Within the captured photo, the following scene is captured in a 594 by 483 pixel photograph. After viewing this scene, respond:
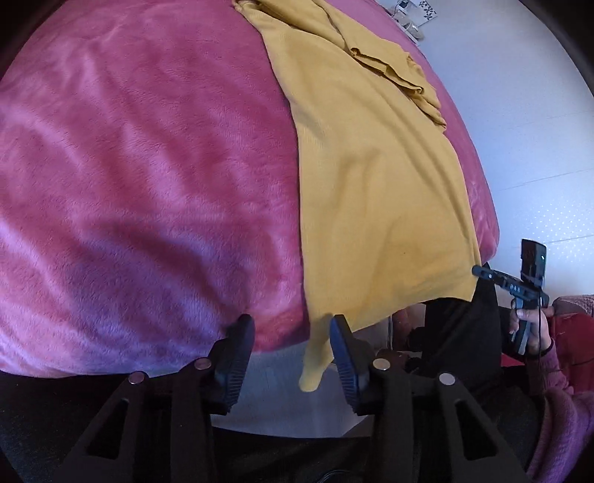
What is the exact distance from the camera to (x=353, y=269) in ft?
0.501

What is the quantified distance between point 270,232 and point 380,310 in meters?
0.106

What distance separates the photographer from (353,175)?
158 millimetres

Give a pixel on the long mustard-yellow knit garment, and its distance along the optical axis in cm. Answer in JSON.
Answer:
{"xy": [374, 178], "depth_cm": 16.8}

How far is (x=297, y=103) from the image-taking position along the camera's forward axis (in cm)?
13.5

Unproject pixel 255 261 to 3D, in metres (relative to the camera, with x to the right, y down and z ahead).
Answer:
(-0.019, 0.002, 0.125)

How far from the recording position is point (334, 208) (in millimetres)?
148

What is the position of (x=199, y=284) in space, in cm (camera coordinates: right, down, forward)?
(-4.6, 1.4, 10.9)

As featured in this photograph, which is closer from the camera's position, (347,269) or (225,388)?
(225,388)

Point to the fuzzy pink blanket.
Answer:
(149, 167)

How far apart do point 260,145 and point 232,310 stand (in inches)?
3.82

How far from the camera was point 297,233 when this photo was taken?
0.138 meters

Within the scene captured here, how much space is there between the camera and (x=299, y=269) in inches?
5.43

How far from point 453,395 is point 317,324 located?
95 millimetres

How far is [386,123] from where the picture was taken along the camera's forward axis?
0.180 meters

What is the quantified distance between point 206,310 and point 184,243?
35 millimetres

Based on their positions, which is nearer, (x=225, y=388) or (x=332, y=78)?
(x=225, y=388)

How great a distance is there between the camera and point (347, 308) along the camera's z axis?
0.490 feet
